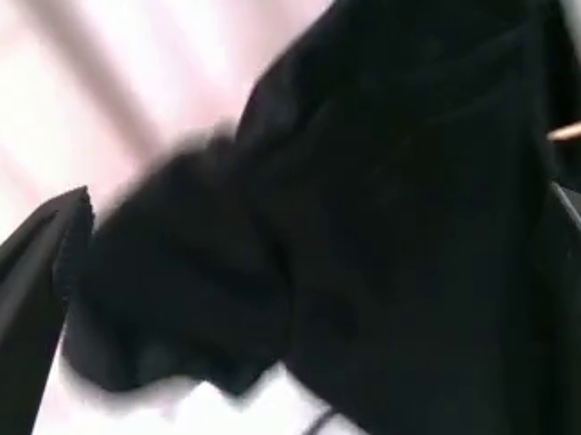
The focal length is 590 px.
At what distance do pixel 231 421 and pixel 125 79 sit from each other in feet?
2.468

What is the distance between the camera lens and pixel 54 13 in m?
0.874

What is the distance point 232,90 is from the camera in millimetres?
1139

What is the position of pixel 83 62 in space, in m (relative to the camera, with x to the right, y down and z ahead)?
(-0.333, -0.250, 0.930)

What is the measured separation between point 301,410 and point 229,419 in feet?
0.534

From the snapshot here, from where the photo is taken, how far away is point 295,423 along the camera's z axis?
1227 mm

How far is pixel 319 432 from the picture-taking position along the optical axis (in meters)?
1.197

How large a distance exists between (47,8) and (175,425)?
88.1 cm

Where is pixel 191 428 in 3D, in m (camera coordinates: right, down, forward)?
(-0.219, 0.469, 1.282)

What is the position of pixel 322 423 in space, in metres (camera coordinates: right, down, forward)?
(0.066, 0.426, 1.208)

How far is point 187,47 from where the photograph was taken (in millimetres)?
1040

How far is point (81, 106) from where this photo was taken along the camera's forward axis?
0.950 meters

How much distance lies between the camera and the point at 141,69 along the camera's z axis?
1000 millimetres

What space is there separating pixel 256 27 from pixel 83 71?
13.74 inches

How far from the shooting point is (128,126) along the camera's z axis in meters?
1.026

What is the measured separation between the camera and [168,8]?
0.987 m
